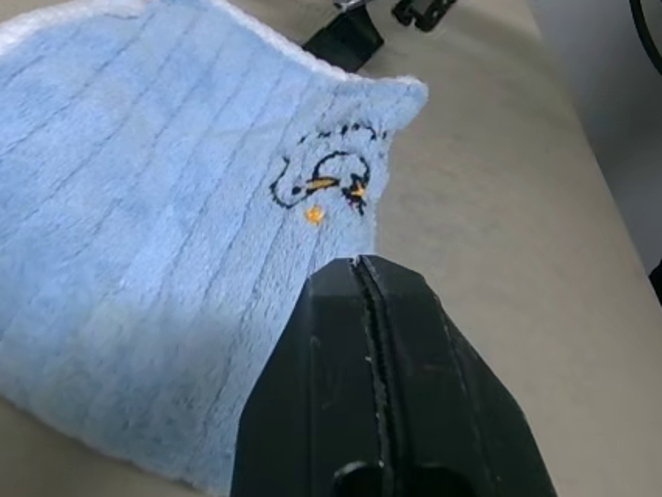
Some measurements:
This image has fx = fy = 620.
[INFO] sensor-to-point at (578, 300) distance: 9.5 inches
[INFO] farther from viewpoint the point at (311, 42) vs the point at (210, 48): the point at (311, 42)
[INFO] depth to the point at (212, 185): 7.2 inches
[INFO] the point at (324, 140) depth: 8.3 inches
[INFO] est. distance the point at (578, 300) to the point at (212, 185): 5.9 inches
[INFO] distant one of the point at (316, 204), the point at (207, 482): the point at (316, 204)
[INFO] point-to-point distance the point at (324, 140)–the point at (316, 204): 1.7 inches
